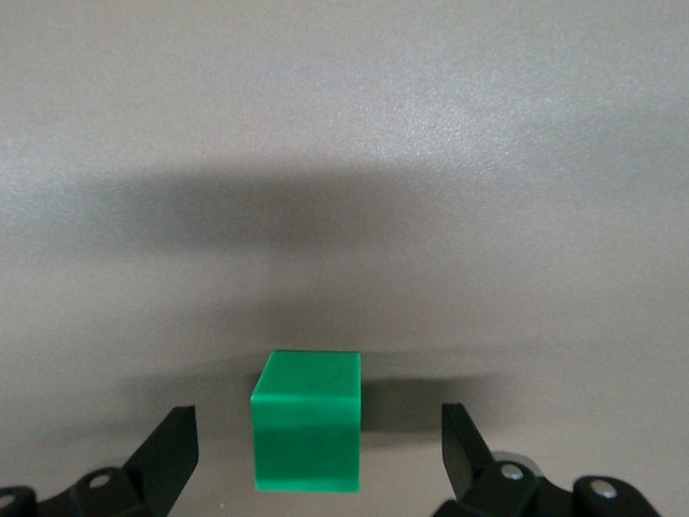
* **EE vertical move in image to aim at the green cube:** Up.
